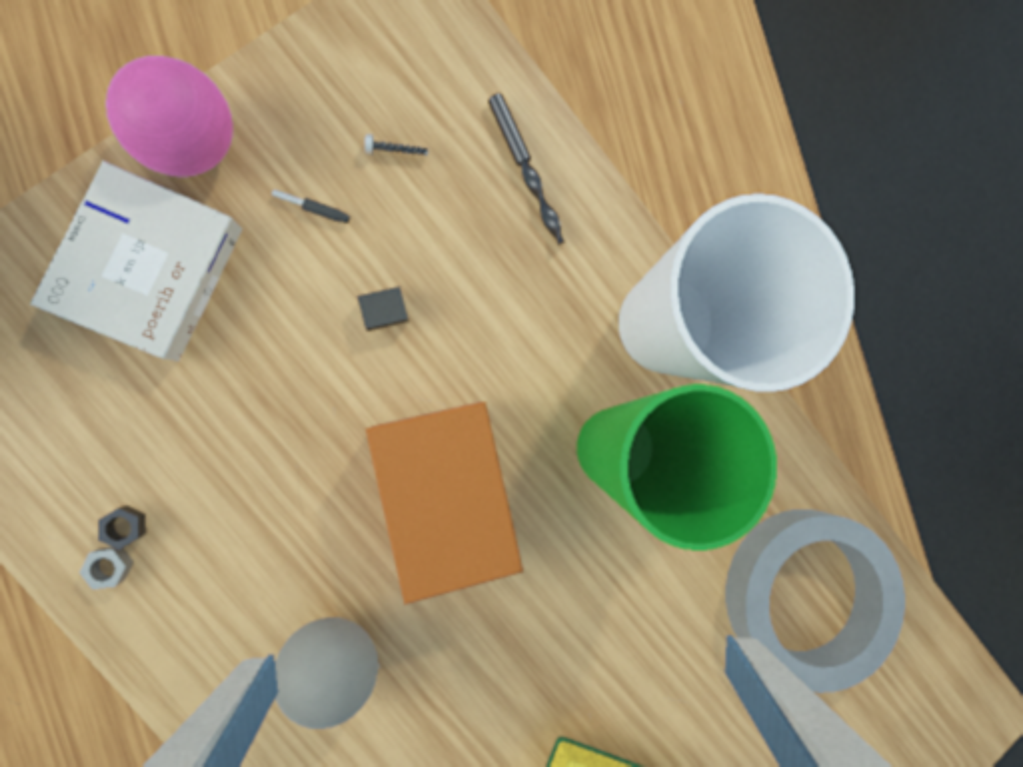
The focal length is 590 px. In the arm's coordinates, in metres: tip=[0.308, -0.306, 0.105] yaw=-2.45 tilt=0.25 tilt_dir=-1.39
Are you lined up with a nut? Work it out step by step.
Nut: pixel (110, 532)
Going straight down, the gripper lands at: (449, 491)
Offset right in the image: about -0.179 m
Offset up in the image: about -0.019 m
Image right, in the arm's axes = (cos(yaw), sin(yaw)) = (cos(-2.45), sin(-2.45)) = (-0.770, -0.638)
Image up, in the arm's axes = (-sin(yaw), cos(yaw)) = (0.638, -0.770)
Move = offset right * image right + offset up * image up = -0.179 * (-0.770, -0.638) + (-0.019) * (0.638, -0.770) = (0.126, 0.129) m
Target = tip + move = (0.308, -0.306) + (0.126, 0.129) = (0.434, -0.177) m
Length of the move = sqrt(0.126^2 + 0.129^2) = 0.180 m
Lined up (within 0.02 m)? 0.180 >= 0.02, so no
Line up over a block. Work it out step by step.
Block: pixel (444, 502)
Going straight down, the gripper lands at: (449, 491)
Offset right in the image: about -0.003 m
Offset up in the image: about -0.005 m
Image right, in the arm's axes = (cos(yaw), sin(yaw)) = (cos(-2.45), sin(-2.45)) = (-0.770, -0.638)
Image up, in the arm's axes = (-sin(yaw), cos(yaw)) = (0.638, -0.770)
Move = offset right * image right + offset up * image up = -0.003 * (-0.770, -0.638) + (-0.005) * (0.638, -0.770) = (-0.001, 0.006) m
Target = tip + move = (0.308, -0.306) + (-0.001, 0.006) = (0.307, -0.300) m
Length of the move = sqrt((-0.001)^2 + 0.006^2) = 0.006 m
Lined up before moving (within 0.02 m)? 0.006 < 0.02, so yes
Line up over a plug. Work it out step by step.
Plug: pixel (316, 208)
Going straight down, the gripper lands at: (449, 491)
Offset right in the image: about -0.070 m
Offset up in the image: about 0.158 m
Image right, in the arm's axes = (cos(yaw), sin(yaw)) = (cos(-2.45), sin(-2.45)) = (-0.770, -0.638)
Image up, in the arm's axes = (-sin(yaw), cos(yaw)) = (0.638, -0.770)
Move = offset right * image right + offset up * image up = -0.070 * (-0.770, -0.638) + 0.158 * (0.638, -0.770) = (0.155, -0.077) m
Target = tip + move = (0.308, -0.306) + (0.155, -0.077) = (0.463, -0.383) m
Length of the move = sqrt(0.155^2 + (-0.077)^2) = 0.173 m
Lined up before moving (within 0.02 m)? 0.173 >= 0.02, so no
